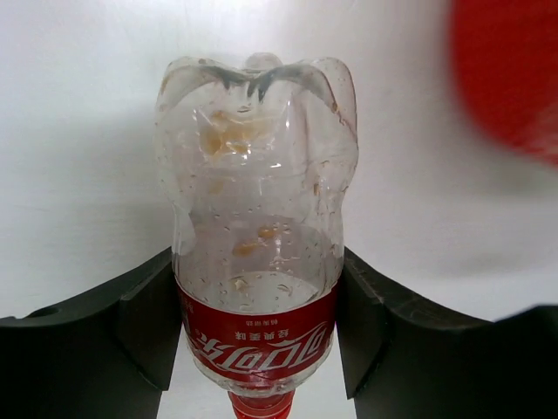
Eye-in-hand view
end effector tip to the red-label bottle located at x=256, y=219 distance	2.0 inches
